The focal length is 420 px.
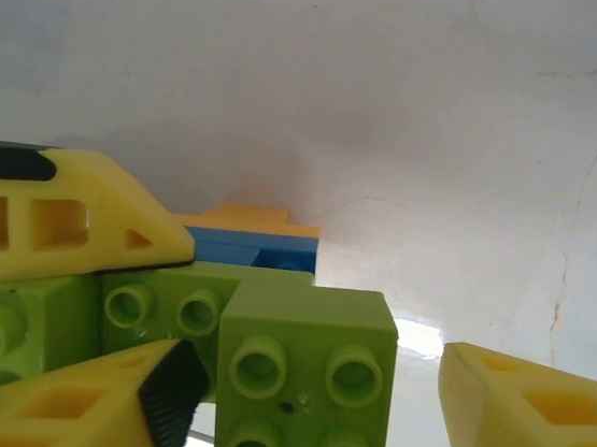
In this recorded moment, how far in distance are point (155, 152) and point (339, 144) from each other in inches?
3.35

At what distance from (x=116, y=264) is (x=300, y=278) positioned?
42 mm

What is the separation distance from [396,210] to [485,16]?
9.0 centimetres

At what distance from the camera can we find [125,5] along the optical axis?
0.184m

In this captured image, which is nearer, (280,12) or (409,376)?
(280,12)

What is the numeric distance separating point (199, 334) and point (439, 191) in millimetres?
134

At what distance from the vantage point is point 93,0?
0.185 m

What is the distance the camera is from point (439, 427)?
213 mm

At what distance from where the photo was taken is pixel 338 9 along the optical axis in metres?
0.177

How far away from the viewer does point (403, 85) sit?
0.181 m

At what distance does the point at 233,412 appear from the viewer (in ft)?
0.268

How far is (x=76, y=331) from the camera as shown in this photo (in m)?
0.087

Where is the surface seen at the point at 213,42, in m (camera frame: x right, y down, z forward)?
(-0.037, -0.080, 0.184)

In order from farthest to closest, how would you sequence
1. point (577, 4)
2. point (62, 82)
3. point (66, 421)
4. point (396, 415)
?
point (396, 415), point (62, 82), point (577, 4), point (66, 421)

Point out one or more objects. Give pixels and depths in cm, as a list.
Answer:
- lime brick (303, 376): 8.0 cm

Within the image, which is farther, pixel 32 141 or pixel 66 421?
pixel 32 141

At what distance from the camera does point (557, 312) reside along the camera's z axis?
0.195 metres

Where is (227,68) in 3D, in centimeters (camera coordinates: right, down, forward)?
(-3.1, -6.9, 18.6)
